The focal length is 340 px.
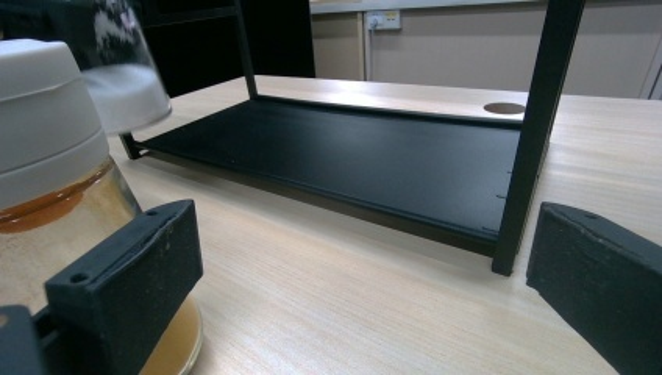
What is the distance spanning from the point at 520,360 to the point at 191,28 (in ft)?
3.82

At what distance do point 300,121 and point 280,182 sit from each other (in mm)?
151

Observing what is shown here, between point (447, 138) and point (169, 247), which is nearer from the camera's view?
point (169, 247)

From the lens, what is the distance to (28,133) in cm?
7.6

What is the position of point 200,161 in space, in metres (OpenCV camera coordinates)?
(-0.124, -0.025, 0.324)

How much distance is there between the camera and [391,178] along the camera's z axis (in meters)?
0.27

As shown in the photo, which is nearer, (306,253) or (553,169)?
(306,253)

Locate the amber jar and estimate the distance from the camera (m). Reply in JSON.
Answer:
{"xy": [47, 203], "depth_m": 0.083}

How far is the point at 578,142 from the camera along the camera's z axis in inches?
13.21

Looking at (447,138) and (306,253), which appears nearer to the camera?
(306,253)

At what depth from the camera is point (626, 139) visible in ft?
1.10

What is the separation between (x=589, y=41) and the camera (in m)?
1.22

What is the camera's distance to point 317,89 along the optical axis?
583 millimetres

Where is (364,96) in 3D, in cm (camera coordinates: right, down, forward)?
(5.2, -13.9, 51.8)

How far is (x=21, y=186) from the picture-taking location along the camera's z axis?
7.7cm

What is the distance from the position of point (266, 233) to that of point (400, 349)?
0.379ft

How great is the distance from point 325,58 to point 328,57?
0.067 ft

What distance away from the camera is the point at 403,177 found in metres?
0.27
